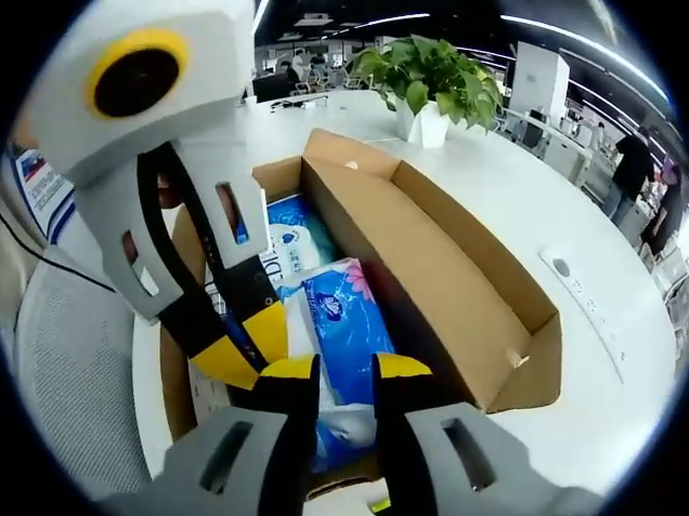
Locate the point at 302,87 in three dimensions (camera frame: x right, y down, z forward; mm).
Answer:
(-1002, -4095, 4278)

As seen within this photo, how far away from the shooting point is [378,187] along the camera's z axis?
274 millimetres

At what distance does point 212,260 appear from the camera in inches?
3.27

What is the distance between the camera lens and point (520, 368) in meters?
0.11

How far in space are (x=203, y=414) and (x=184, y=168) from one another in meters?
0.13

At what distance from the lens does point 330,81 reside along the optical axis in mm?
4611

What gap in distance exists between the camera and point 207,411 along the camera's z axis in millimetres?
95

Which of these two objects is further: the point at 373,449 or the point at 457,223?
the point at 457,223

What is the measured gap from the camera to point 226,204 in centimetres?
8.5

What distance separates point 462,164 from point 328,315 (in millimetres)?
490

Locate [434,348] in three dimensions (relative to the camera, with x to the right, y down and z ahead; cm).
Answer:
(4.8, 4.9, 10.9)

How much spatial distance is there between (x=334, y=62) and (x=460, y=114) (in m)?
6.33

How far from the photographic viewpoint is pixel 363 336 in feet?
0.43

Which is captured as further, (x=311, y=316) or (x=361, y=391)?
(x=311, y=316)

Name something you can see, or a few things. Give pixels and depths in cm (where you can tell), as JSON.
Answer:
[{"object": "light blue printed pack", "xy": [288, 242], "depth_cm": 23.4}, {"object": "grey mesh chair", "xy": [73, 357]}, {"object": "blue soft packet", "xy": [340, 319], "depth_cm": 13.3}, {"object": "cardboard shoe box", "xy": [431, 269], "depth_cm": 16.3}, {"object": "potted plant", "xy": [431, 74], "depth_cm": 34.1}]

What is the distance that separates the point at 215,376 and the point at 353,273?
0.350 ft

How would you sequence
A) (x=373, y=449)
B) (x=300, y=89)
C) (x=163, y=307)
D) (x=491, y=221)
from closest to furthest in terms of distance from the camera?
1. (x=163, y=307)
2. (x=373, y=449)
3. (x=491, y=221)
4. (x=300, y=89)

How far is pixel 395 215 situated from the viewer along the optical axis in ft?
0.72
